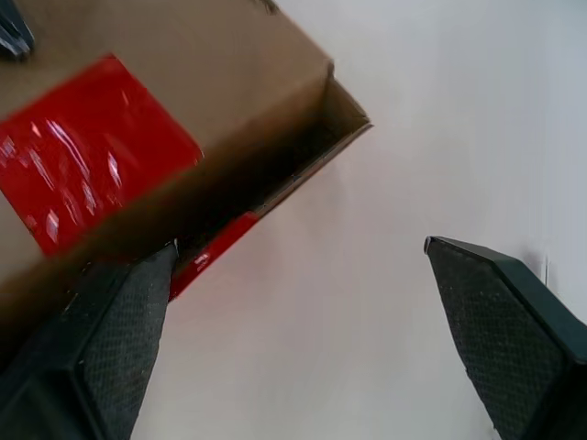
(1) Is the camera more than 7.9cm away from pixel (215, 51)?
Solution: Yes
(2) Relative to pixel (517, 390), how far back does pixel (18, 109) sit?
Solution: Around 3.0cm deeper.
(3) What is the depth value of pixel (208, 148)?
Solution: It's roughly 10.0cm from the lens.
